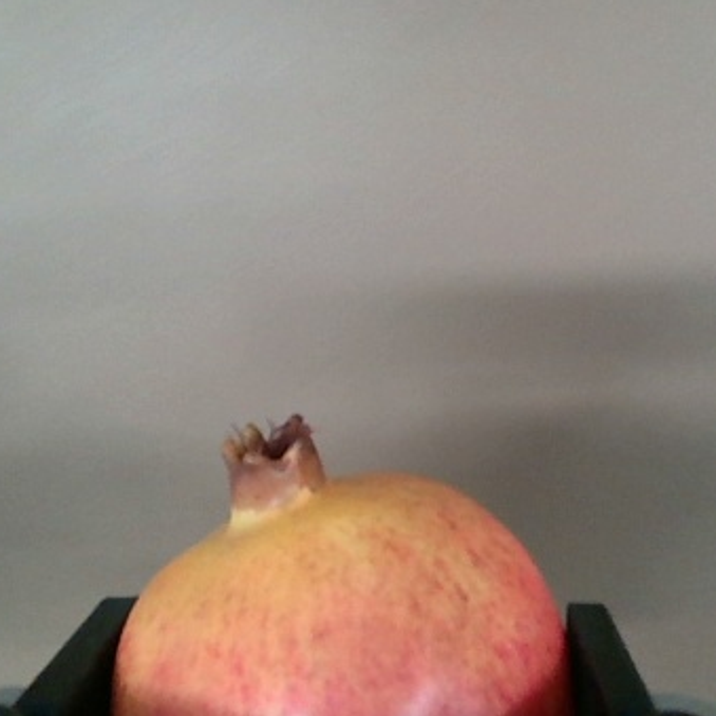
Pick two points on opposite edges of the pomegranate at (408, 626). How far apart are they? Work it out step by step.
Physical size ≈ 7.2 cm
Endpoints: (125, 626), (562, 626)
Size in pixels = 562 - 125 = 437 px
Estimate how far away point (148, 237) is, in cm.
27.4
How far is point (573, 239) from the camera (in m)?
0.274
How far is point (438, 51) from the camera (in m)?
0.264
